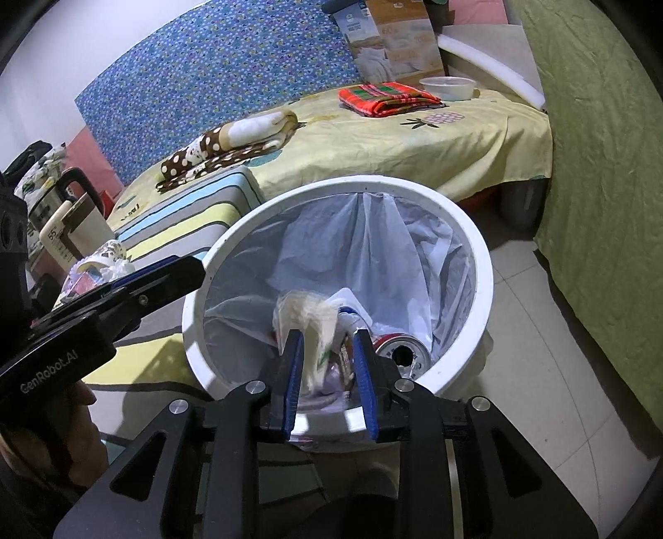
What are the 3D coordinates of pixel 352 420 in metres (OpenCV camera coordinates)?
(0.013, 0.068, 0.104)

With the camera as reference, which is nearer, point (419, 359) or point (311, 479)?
point (419, 359)

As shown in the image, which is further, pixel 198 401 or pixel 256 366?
pixel 256 366

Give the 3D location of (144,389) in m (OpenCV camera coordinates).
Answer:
(-0.145, 0.093, 0.152)

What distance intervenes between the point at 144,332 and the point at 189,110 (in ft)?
4.682

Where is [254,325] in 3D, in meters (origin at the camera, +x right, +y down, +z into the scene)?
(-0.072, 0.053, 0.255)

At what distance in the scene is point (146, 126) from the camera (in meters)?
1.031

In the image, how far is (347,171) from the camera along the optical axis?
1.677 ft

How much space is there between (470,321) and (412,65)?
46.42 inches

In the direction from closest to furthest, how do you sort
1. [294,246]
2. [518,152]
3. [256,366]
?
[256,366] → [294,246] → [518,152]

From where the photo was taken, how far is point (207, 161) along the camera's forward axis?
0.703 m

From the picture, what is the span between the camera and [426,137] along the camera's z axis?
0.485 metres

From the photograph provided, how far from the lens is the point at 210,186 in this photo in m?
0.391

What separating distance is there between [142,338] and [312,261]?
0.203 m

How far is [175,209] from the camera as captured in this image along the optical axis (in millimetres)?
380

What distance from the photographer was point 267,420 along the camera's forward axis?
6.6 cm

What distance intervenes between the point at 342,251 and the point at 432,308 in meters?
0.117

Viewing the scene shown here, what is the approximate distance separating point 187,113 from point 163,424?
1.565 metres

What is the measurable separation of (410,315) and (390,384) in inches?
8.65

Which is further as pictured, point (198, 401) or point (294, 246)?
point (294, 246)

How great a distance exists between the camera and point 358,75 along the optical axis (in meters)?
1.097

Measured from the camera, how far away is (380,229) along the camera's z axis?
0.848 feet

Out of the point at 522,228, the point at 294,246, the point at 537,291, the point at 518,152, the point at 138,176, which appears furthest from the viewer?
the point at 138,176
